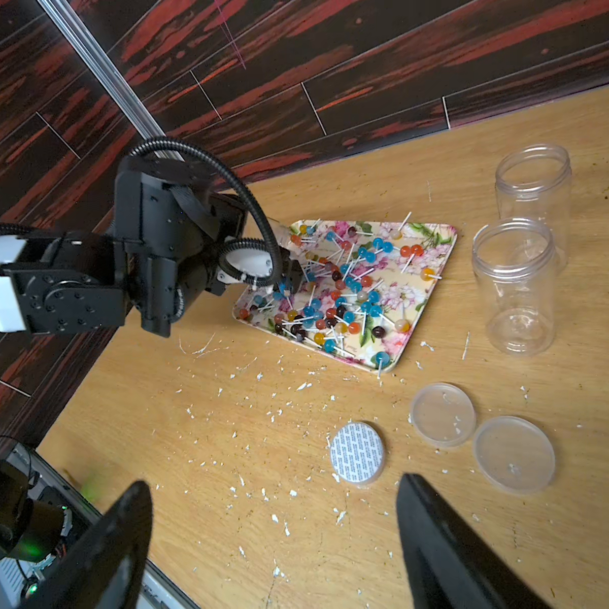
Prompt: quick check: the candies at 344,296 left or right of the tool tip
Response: right

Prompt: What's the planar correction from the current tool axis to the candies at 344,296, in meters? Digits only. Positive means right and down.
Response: (0.102, 0.116)

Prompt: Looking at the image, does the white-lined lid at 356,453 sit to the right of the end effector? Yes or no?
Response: Yes

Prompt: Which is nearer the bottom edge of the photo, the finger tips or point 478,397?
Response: The finger tips

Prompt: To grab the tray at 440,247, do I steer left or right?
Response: right

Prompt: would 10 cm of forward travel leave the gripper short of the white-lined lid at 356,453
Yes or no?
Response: Yes

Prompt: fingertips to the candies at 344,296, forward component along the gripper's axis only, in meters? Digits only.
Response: 0.363

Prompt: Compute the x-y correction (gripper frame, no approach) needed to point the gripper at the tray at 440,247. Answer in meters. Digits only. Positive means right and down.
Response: (0.216, 0.049)

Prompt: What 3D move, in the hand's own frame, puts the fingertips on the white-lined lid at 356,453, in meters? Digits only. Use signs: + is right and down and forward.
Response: (0.084, 0.185, 0.175)

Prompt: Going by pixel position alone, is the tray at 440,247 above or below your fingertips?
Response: Above

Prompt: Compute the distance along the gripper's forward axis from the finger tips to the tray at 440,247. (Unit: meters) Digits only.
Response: 0.357

